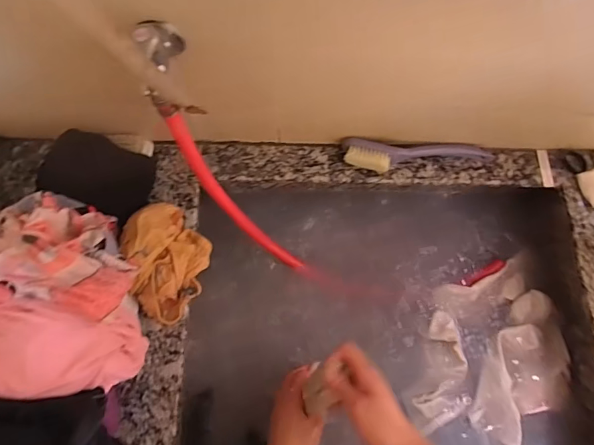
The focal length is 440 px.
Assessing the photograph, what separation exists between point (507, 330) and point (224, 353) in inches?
17.58

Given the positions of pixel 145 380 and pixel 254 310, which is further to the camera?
pixel 254 310

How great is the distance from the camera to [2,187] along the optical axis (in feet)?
2.025

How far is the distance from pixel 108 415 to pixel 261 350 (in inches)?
9.17

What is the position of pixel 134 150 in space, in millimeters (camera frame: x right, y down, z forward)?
(-229, -101, 604)

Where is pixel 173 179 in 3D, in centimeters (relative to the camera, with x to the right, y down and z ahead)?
(-18.3, -6.5, 63.5)

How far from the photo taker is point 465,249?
0.733 m

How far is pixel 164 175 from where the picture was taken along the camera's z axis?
0.635m

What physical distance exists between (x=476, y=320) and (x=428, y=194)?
0.223 m

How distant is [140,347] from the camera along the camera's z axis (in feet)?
1.600

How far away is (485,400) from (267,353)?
339 mm

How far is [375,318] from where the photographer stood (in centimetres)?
70.8

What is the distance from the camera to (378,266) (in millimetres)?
715

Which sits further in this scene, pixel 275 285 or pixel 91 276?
pixel 275 285

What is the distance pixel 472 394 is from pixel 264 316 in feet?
1.113

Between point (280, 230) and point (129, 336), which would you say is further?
point (280, 230)

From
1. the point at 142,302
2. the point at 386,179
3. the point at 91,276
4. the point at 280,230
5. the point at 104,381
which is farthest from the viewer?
the point at 280,230

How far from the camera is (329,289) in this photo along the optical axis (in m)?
0.711

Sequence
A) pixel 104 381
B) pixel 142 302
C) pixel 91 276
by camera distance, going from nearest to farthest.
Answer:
pixel 91 276 < pixel 104 381 < pixel 142 302

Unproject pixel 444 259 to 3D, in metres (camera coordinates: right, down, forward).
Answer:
(0.243, 0.060, 0.731)

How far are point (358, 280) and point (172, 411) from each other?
1.083 ft

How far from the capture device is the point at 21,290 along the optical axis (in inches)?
16.11

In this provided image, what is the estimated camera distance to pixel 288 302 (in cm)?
70.8
